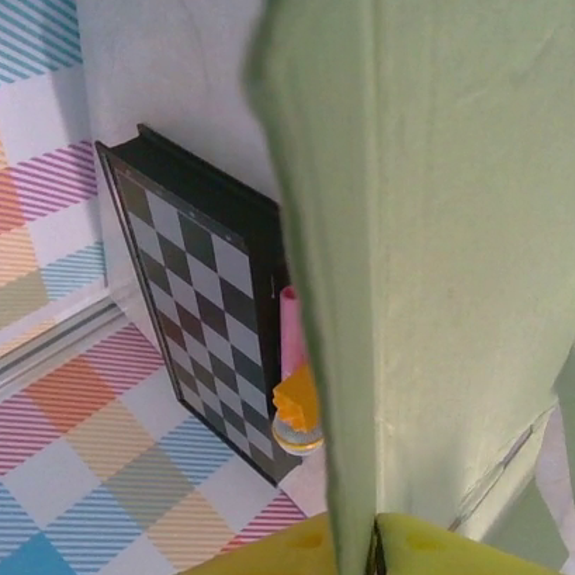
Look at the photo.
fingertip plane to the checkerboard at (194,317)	0.389 m
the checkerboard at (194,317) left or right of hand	Left
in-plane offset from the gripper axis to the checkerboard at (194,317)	0.149 m to the left and 0.137 m down
